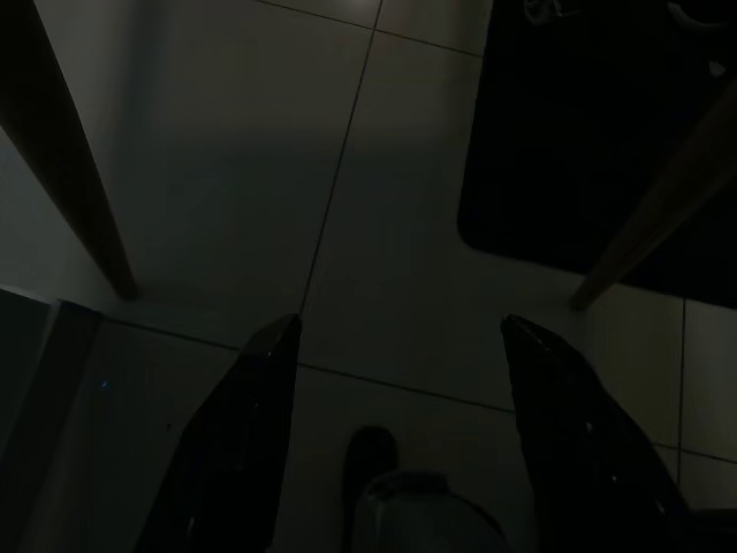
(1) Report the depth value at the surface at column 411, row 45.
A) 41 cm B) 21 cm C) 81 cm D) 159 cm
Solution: C) 81 cm
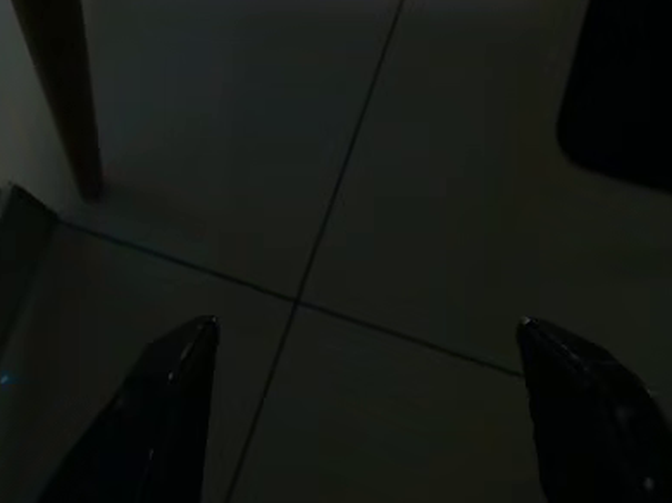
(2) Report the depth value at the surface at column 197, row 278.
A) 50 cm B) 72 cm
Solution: B) 72 cm
